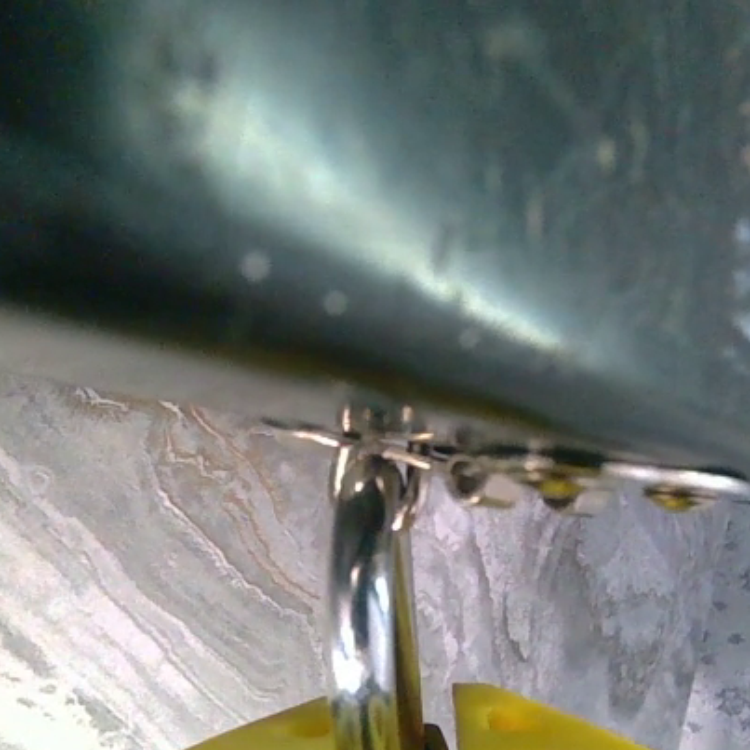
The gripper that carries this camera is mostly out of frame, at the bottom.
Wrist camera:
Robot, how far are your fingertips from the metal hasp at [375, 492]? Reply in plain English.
The separation between the fingertips and the metal hasp at [375, 492] measures 45 millimeters.
